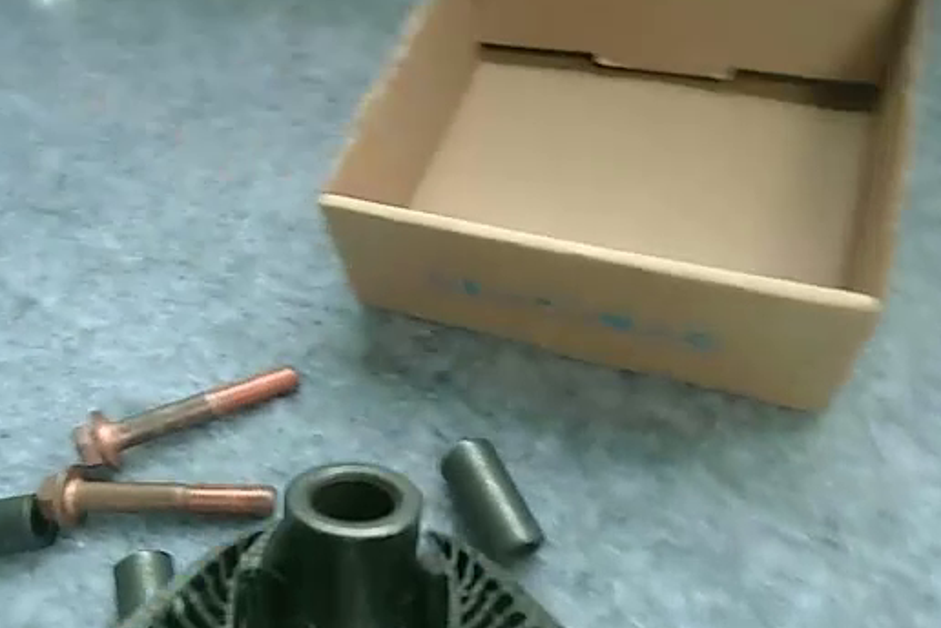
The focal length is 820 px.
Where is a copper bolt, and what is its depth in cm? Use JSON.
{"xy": [101, 439], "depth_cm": 26.3}
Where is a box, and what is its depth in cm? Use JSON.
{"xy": [620, 157], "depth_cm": 29.8}
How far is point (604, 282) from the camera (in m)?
0.222
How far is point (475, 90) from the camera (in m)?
0.331
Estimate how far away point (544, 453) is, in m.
0.247
